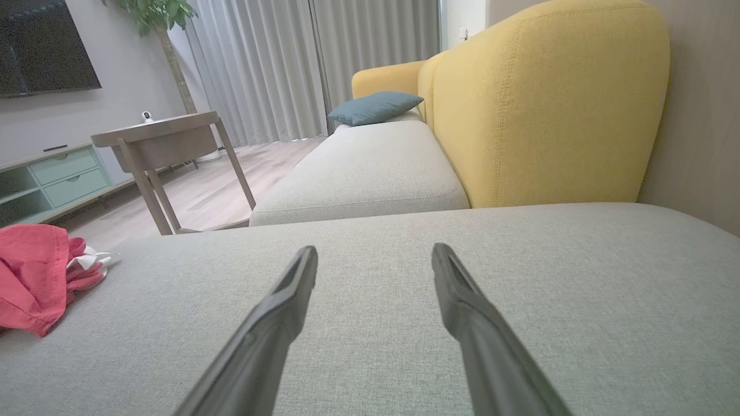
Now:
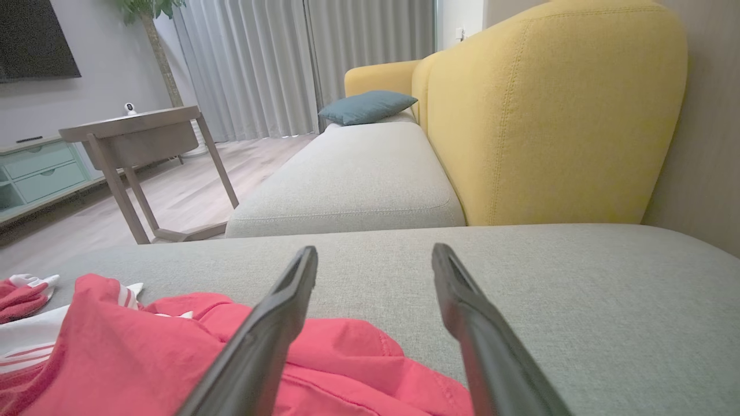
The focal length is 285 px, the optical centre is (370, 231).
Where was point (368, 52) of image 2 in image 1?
[374, 55]
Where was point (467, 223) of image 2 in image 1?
[471, 207]
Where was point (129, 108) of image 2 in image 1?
[146, 117]
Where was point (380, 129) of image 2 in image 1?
[388, 127]
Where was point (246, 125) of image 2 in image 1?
[257, 130]
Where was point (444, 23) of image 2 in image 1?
[448, 24]
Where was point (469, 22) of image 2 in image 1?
[472, 22]
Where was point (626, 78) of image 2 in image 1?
[612, 69]
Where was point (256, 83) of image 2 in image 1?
[266, 89]
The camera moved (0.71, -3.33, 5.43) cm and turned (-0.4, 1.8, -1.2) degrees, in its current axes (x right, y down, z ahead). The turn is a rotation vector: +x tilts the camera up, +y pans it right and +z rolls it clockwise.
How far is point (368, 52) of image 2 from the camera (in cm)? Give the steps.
Match in image 1: (374, 55)
Lens distortion: small
With the camera's turn undone = (374, 55) rotated by (0.4, -1.8, 1.2) degrees = (369, 52)
Shift in x = 369 - 368 = 1 px, too small to triangulate
Estimated depth ~ 327.5 cm
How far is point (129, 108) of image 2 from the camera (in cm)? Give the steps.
Match in image 1: (146, 117)
Lens distortion: too large to triangulate
Estimated depth ~ 261.2 cm
